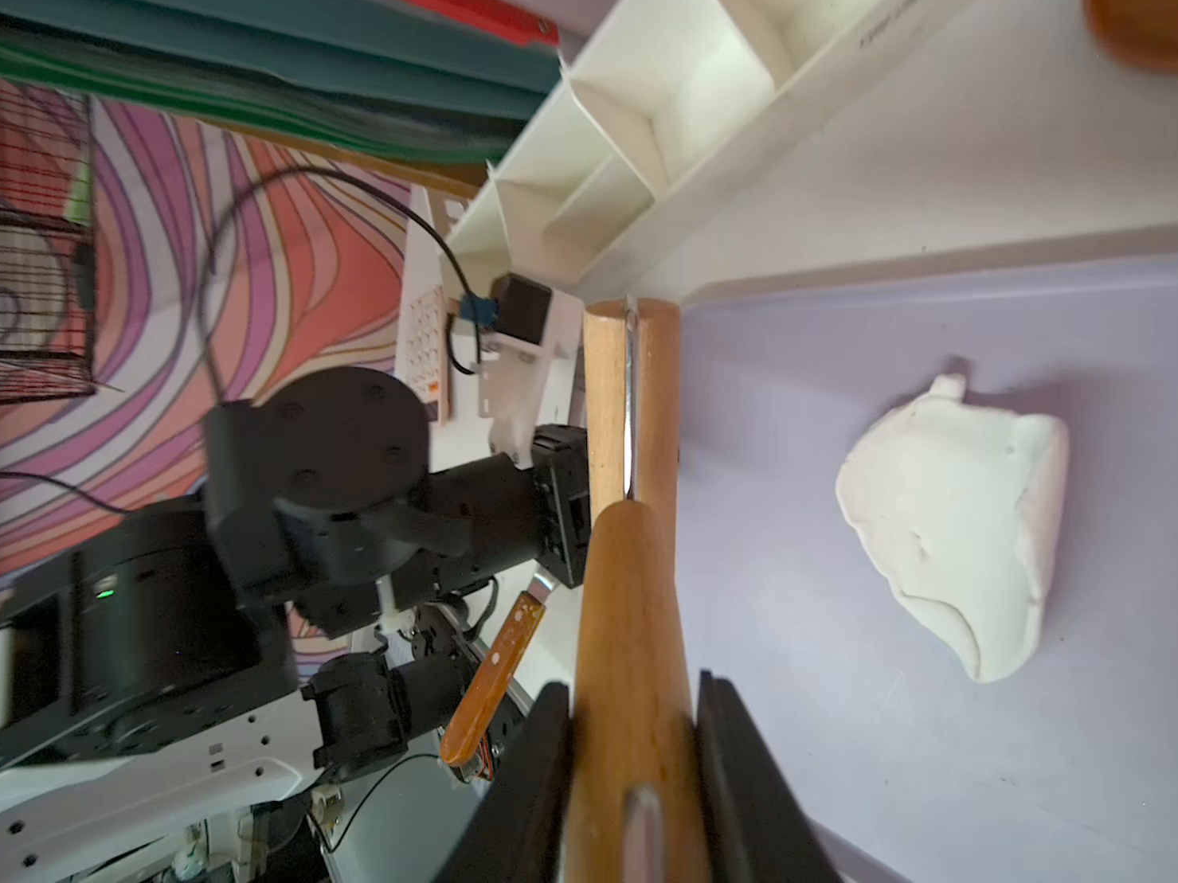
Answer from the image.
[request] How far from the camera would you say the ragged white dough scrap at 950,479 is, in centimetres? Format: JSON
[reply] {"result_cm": 24}
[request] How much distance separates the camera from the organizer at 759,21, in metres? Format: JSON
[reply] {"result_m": 0.26}
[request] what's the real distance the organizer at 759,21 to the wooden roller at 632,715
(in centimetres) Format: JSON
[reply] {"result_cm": 29}
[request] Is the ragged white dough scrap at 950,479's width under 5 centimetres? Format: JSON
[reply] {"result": false}
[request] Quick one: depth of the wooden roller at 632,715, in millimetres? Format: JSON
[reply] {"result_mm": 76}
